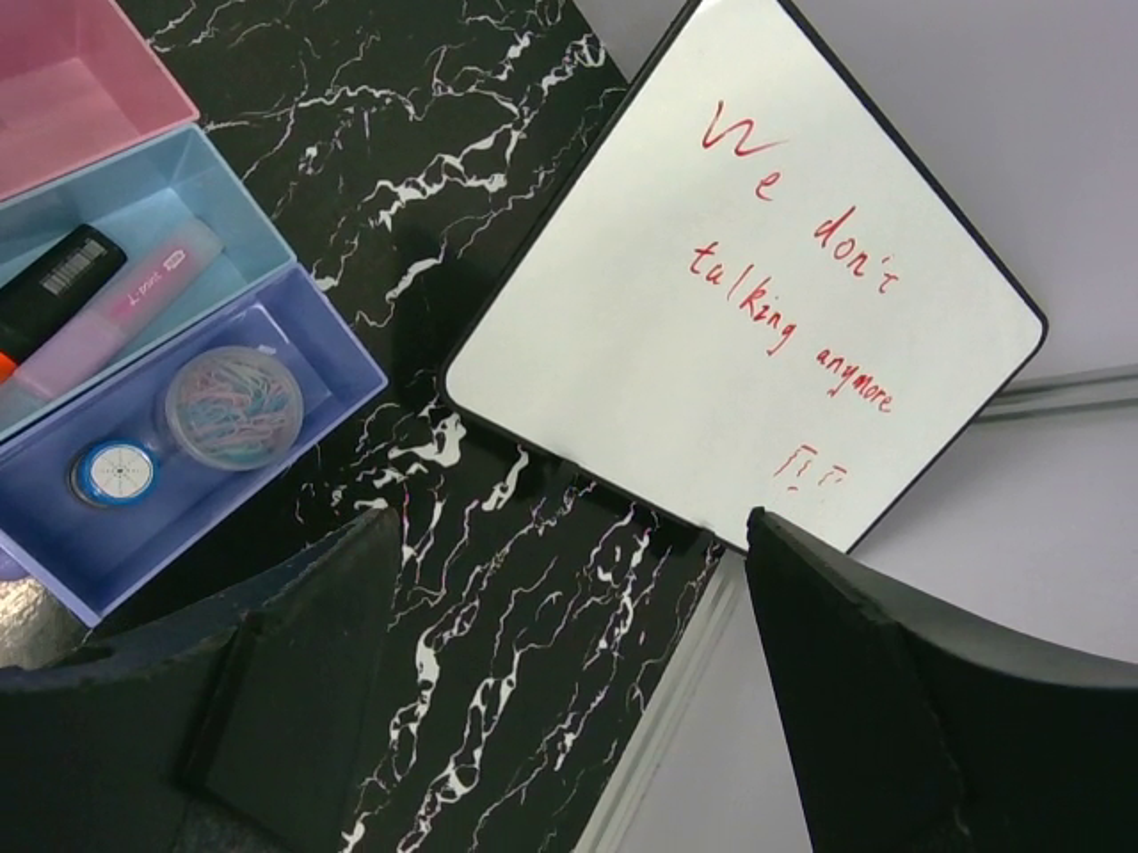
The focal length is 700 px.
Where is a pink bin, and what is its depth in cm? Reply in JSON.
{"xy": [89, 89], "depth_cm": 35.0}
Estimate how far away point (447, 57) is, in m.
0.488
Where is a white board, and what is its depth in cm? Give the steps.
Location: (753, 315)
Endpoints: (645, 499), (893, 133)
Span in pixels = √((893 − 645)² + (499 − 133)²) = 442 px
Actual span ≈ 29.3 cm
Distance from the camera = focal length × actual span / span in pixels = 700 × 29.3 / 442 = 46.4 cm
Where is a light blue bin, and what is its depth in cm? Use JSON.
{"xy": [136, 194], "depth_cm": 34.8}
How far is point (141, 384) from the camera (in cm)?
34.7
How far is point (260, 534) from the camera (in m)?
0.382
